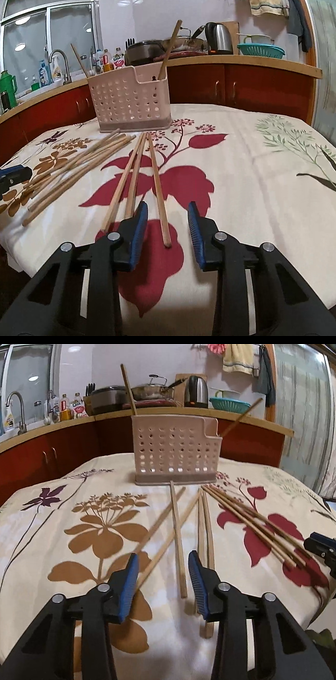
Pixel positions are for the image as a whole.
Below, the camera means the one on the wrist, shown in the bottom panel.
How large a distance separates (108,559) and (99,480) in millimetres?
250

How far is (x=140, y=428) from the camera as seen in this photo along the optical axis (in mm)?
261

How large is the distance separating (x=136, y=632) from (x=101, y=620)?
3.06 inches

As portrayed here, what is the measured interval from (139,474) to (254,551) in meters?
0.256

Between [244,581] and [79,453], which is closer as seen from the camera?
[244,581]

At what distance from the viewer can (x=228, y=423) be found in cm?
62.4

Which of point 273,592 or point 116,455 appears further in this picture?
point 116,455

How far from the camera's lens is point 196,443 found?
29.0 centimetres

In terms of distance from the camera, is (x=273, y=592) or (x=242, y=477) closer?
(x=273, y=592)

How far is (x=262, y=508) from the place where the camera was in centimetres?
27.0

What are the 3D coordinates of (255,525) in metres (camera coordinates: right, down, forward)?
(0.141, 0.020, 0.227)

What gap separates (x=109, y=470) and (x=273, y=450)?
73.6 centimetres

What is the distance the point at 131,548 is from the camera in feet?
0.611

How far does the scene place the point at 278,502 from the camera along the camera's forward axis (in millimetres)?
293

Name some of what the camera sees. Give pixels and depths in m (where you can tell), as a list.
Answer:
- pink perforated utensil holder [174, 450]: 0.292 m
- floral tablecloth [32, 551]: 0.165 m
- sink tap [22, 425]
- pale chopstick [177, 540]: 0.197 m
- red-fronted counter [256, 441]: 0.622 m

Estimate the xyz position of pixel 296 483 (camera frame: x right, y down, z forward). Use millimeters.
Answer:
(450, -104, 415)

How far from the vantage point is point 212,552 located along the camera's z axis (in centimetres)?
17.7

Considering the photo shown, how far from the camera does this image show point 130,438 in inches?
32.86
